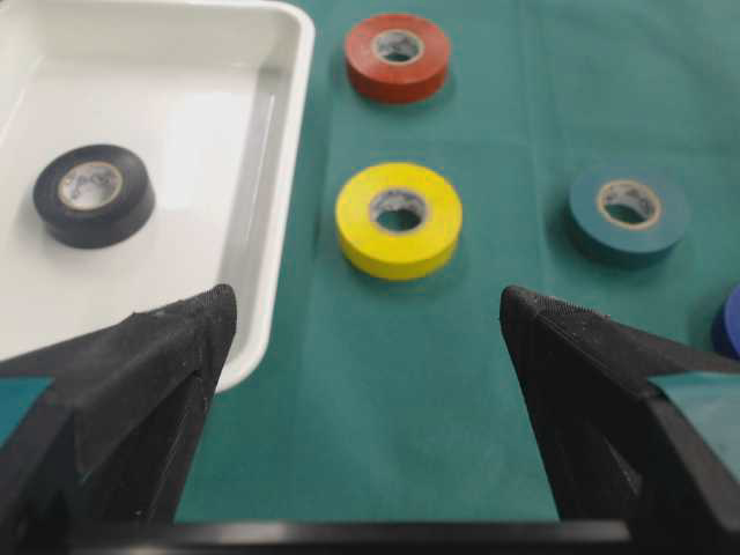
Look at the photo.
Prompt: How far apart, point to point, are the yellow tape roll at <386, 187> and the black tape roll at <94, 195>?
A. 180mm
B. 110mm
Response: A

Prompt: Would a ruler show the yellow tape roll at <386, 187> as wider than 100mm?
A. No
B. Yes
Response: A

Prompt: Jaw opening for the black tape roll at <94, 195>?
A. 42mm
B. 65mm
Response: B

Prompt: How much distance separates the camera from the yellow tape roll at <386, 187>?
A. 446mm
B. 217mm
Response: A

